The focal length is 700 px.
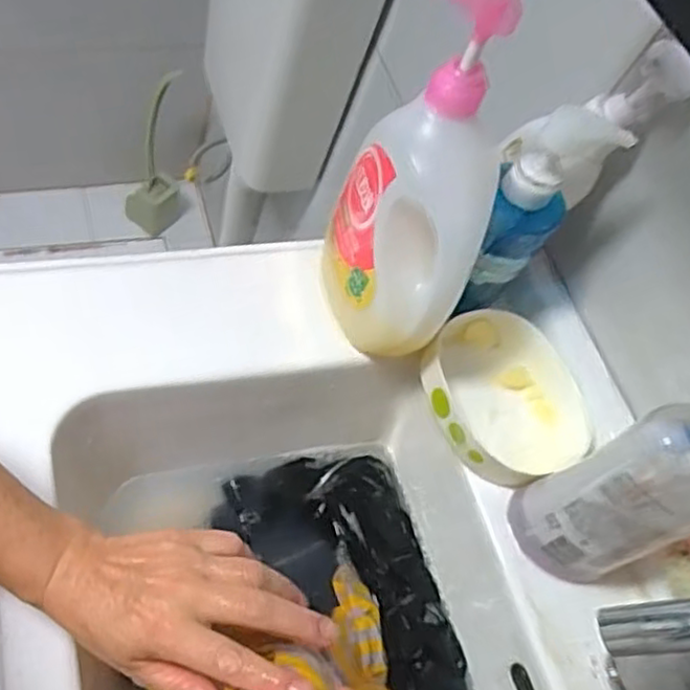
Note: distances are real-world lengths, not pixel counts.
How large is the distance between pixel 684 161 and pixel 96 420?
1.493 feet

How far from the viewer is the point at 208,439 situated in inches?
22.99

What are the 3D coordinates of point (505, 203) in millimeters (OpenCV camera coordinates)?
(103, -96, 546)

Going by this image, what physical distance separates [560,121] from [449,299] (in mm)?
131

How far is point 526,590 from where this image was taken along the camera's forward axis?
541 mm

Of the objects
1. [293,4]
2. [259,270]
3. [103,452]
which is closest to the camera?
[103,452]

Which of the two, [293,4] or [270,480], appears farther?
[293,4]

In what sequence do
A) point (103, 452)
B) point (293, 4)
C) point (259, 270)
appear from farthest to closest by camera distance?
point (293, 4), point (259, 270), point (103, 452)

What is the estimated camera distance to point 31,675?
0.385 m

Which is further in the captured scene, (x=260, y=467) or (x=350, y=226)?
(x=260, y=467)

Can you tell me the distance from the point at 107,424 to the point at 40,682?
0.196 metres

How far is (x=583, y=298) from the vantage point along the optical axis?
25.28 inches

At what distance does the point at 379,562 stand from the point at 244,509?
0.122 metres

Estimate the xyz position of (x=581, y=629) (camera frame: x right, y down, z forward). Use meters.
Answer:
(0.160, 0.206, 0.537)

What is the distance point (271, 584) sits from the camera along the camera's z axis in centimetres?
37.1

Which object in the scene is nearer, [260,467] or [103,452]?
[103,452]

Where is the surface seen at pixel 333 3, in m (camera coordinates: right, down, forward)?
(-0.027, -0.396, 0.877)

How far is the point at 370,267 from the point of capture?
54.7cm

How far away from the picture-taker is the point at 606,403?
0.666 meters

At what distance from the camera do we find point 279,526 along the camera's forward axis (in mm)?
596

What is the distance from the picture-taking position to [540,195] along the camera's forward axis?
54.4 centimetres

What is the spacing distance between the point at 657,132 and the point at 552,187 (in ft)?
0.271

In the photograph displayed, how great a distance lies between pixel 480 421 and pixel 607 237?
0.556ft
